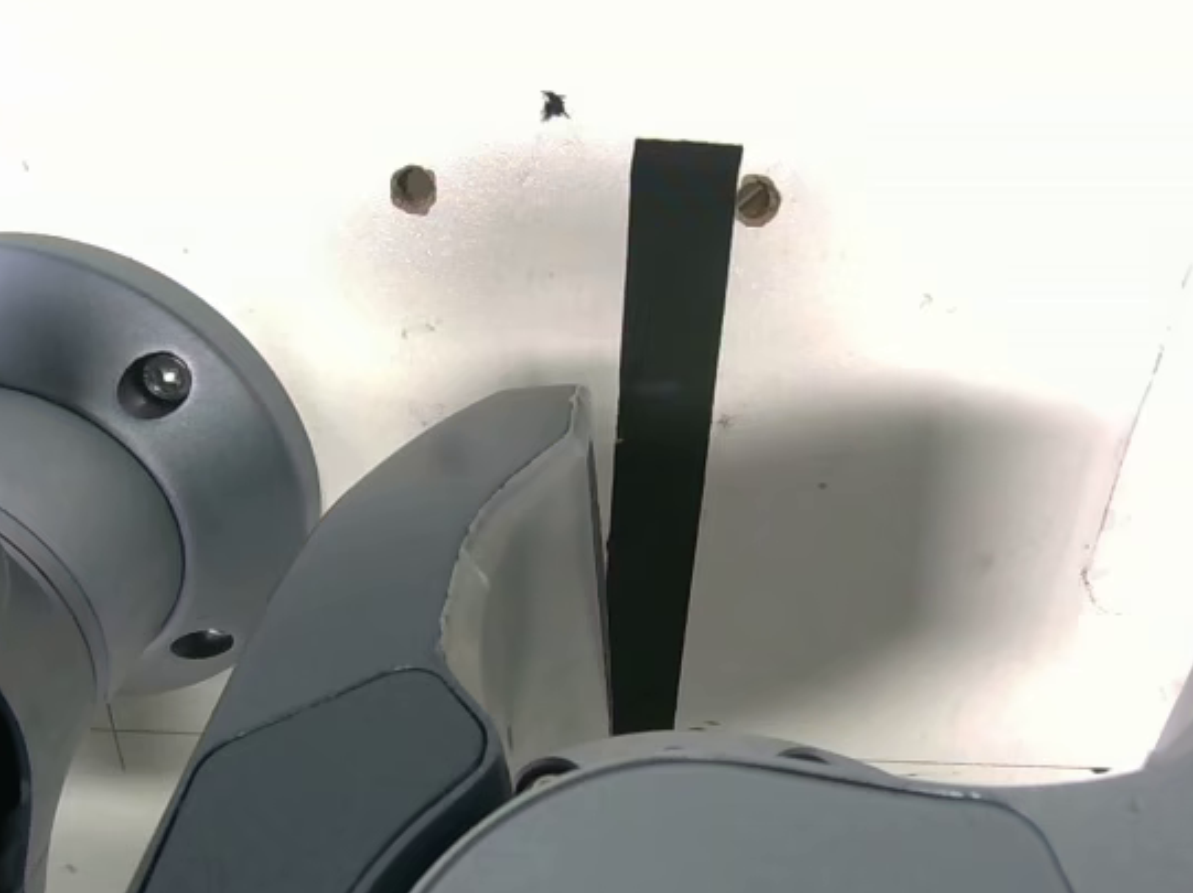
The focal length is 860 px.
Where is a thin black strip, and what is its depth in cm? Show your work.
Position in the image: (669, 420)
Endpoints: (618, 432), (708, 442)
Size in pixels = √((708 − 618)² + (442 − 432)²) = 91 px
Actual size ≈ 1.9 cm
Depth = focal length × actual size ÷ size in pixels = 860 × 1.9 ÷ 91 = 18.0 cm
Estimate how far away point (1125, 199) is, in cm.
16.3
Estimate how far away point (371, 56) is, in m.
0.150
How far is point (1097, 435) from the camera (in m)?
0.185
